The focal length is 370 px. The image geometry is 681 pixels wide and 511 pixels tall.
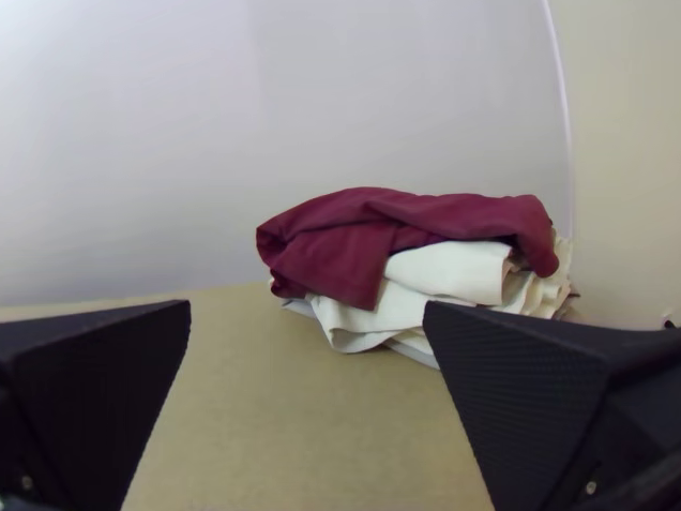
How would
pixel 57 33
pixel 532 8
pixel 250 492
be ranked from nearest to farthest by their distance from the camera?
pixel 250 492 → pixel 57 33 → pixel 532 8

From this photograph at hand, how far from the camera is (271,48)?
536 millimetres

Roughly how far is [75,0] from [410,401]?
84.2cm

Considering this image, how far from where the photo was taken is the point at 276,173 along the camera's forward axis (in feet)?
1.987

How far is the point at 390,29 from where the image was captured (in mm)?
546

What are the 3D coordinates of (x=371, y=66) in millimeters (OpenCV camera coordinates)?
(56, -317, 565)

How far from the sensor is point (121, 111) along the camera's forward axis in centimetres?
53.7

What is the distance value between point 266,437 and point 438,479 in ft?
0.427

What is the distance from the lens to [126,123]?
545 mm

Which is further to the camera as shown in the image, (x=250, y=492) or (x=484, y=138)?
(x=484, y=138)

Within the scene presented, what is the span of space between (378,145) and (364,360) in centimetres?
39.9

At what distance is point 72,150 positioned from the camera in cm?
54.5

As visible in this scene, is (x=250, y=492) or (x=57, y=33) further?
(x=57, y=33)

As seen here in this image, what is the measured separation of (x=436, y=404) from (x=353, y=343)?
0.106 m

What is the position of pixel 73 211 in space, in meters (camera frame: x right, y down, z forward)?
(-0.525, -0.074, 0.584)

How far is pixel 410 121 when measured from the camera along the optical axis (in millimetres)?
602

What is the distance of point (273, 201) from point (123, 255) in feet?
1.038

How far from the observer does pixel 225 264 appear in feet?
2.113

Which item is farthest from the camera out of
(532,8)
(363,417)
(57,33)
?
(532,8)

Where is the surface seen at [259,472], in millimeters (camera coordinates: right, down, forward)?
(-52, 152, 218)

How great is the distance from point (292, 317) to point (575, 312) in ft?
1.058

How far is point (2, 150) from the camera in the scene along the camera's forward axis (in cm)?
51.4
